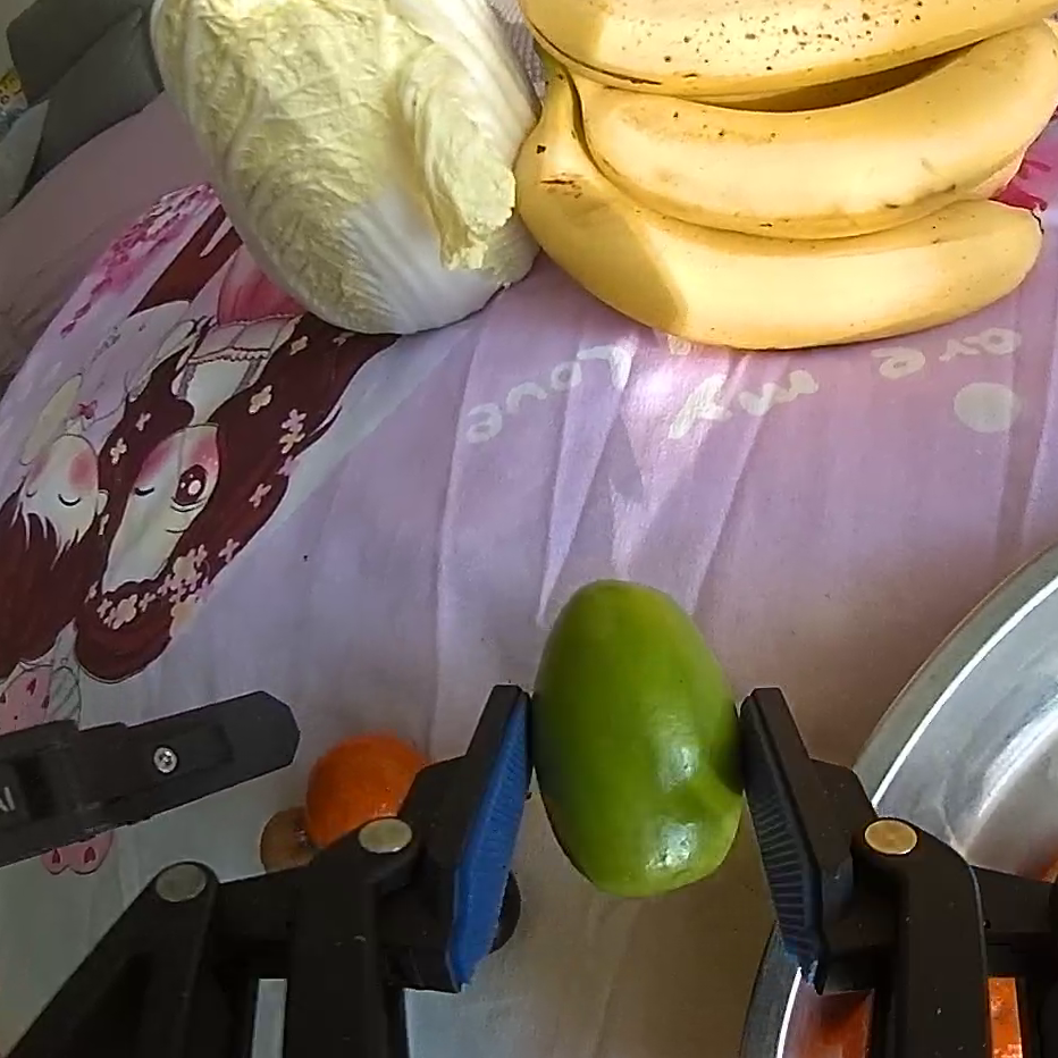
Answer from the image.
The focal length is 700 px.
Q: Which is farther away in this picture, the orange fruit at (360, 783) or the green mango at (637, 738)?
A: the orange fruit
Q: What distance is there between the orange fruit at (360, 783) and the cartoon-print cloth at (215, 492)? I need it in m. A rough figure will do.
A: 0.17 m
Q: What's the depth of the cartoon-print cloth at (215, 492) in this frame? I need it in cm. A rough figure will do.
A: 25 cm
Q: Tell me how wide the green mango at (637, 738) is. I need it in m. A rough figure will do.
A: 0.03 m
